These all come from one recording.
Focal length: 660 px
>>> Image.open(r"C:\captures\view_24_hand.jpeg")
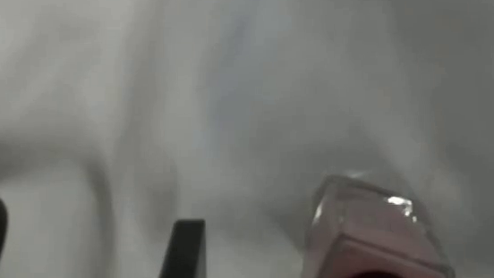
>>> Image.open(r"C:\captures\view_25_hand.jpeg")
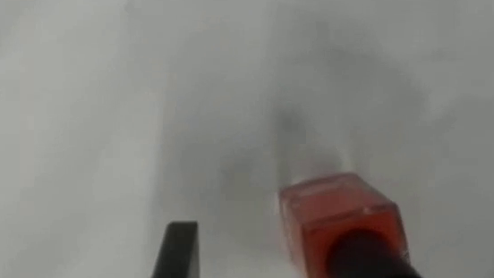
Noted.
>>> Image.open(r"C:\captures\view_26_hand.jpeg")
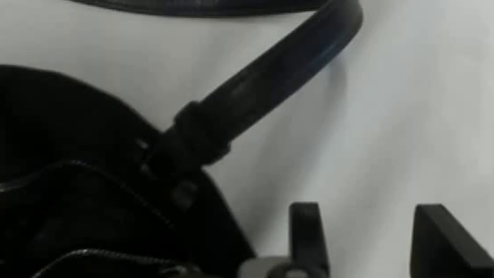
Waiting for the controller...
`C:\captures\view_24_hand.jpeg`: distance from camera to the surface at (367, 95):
17.0 centimeters
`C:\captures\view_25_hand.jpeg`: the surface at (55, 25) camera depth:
19.6 centimeters
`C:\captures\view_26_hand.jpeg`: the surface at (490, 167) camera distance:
32.3 centimeters
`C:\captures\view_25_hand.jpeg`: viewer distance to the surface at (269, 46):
20.2 centimeters
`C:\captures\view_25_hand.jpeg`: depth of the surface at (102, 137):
20.2 centimeters
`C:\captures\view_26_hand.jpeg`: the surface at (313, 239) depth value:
14.6 centimeters
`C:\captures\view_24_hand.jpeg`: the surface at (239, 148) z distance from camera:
17.7 centimeters
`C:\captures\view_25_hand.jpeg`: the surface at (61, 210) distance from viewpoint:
20.5 centimeters
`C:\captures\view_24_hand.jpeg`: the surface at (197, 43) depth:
17.1 centimeters
